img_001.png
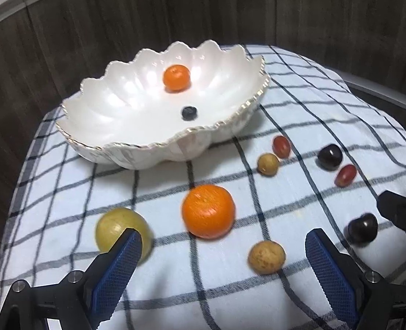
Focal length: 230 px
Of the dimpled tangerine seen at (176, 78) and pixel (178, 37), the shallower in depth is the dimpled tangerine seen at (176, 78).
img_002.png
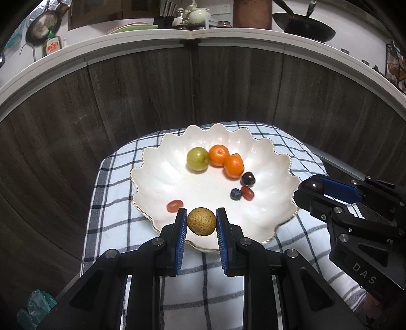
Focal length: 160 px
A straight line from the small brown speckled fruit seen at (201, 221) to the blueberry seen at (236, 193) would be 172 mm long.
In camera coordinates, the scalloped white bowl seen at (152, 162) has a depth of 293 mm.
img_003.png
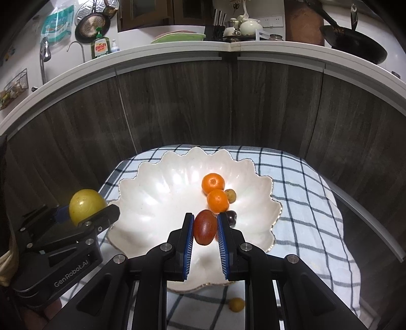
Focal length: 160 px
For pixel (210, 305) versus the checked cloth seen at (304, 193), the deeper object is the checked cloth seen at (304, 193).
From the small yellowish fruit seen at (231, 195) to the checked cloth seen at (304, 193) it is 177 mm.
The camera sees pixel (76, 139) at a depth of 365 mm.
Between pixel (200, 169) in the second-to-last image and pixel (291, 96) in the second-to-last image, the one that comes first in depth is pixel (200, 169) in the second-to-last image.
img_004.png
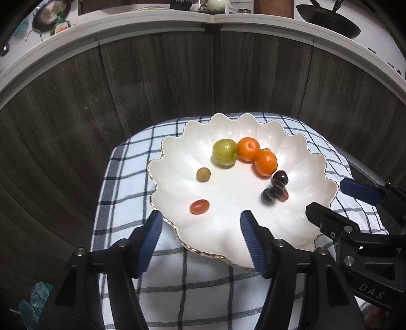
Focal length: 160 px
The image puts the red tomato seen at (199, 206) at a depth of 216 mm.
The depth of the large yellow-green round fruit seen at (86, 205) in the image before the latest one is 120 mm.
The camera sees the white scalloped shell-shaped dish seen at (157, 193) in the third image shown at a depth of 321 mm.
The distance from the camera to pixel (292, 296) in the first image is 137 mm.
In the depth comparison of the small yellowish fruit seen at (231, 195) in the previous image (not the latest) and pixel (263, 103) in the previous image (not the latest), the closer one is the small yellowish fruit seen at (231, 195) in the previous image (not the latest).
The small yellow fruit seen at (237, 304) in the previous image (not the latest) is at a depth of 150 mm.
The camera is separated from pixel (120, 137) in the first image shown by 293 mm.
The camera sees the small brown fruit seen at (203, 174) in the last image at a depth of 258 mm.
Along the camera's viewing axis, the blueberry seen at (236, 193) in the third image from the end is 269 mm out.
